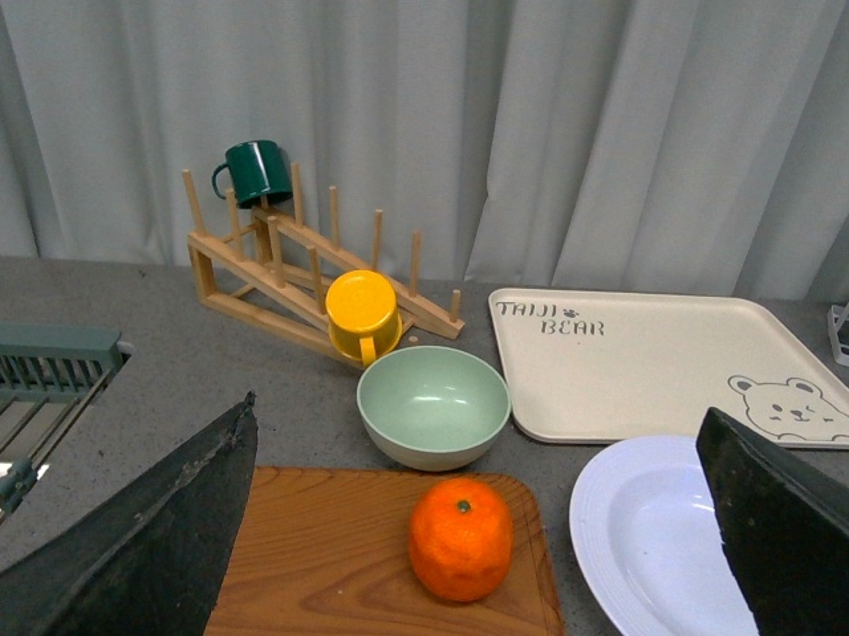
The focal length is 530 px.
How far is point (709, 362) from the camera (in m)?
0.634
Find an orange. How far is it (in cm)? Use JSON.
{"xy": [460, 538], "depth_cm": 32.9}
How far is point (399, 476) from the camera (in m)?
0.447
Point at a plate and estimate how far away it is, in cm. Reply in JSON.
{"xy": [650, 543], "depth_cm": 41.3}
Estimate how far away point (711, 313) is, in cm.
73.5
